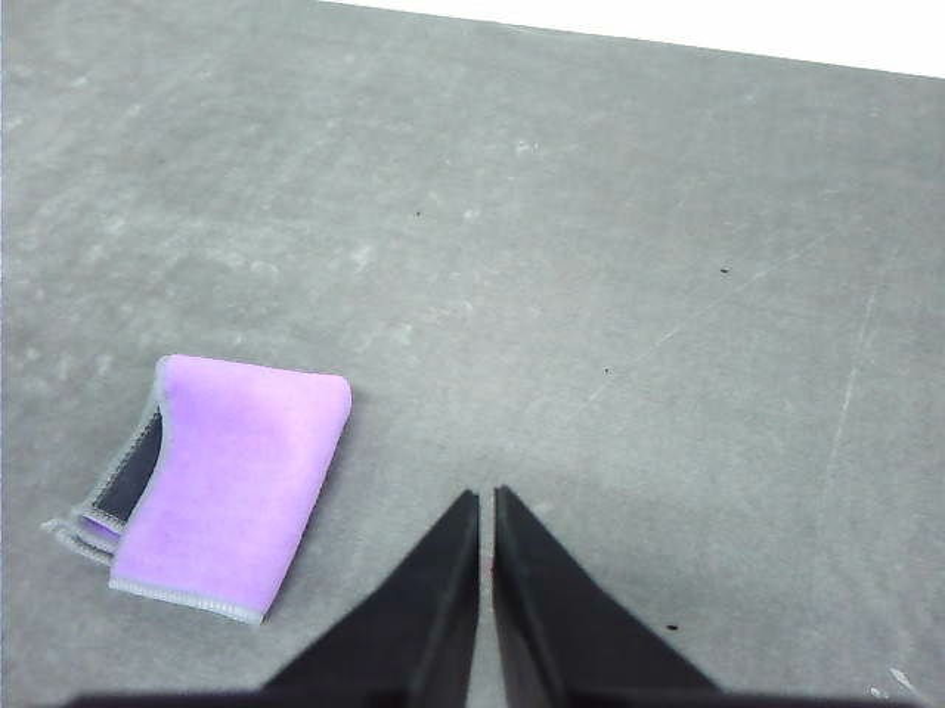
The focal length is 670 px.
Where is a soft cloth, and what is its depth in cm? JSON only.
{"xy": [195, 516], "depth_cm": 35.0}
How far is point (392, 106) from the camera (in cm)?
58.8
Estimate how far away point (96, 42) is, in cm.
66.8
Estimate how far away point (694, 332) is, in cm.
43.0
